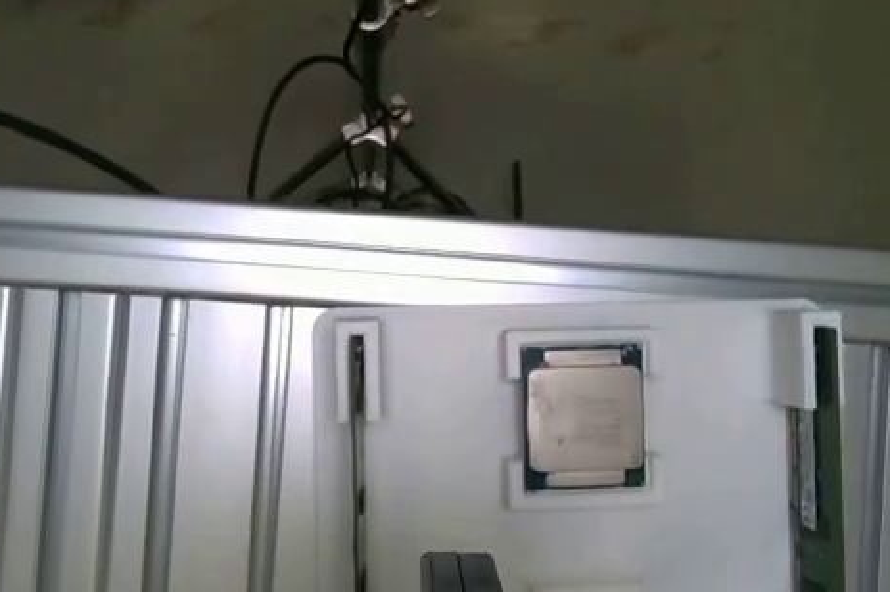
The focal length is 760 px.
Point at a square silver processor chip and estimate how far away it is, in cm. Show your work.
Location: (585, 409)
Endpoints: (585, 361), (585, 485)
Span in pixels = 485 - 361 = 124 px
Real span ~ 4.5 cm
Depth = focal length * real span / span in pixels = 760 * 4.5 / 124 = 27.6 cm
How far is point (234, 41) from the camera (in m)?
1.15
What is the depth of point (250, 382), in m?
0.29
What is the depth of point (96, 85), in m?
1.13
